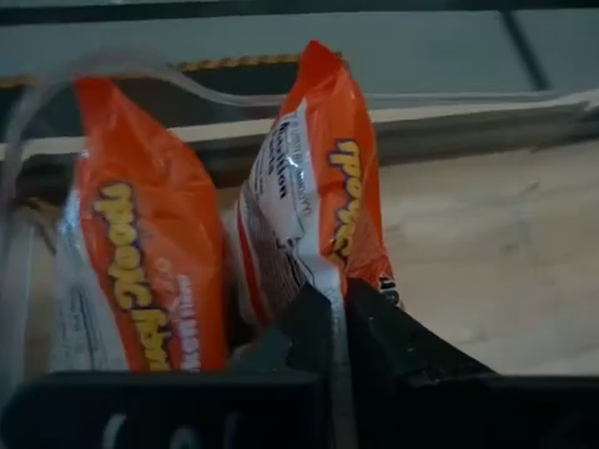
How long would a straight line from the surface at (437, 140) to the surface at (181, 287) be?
18.5 cm

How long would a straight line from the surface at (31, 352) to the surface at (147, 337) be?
9.6 cm

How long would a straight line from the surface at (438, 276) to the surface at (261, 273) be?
13.7 cm

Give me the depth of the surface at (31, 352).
17.7 cm

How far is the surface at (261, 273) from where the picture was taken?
12.1 cm

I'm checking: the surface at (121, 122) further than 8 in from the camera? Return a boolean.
false

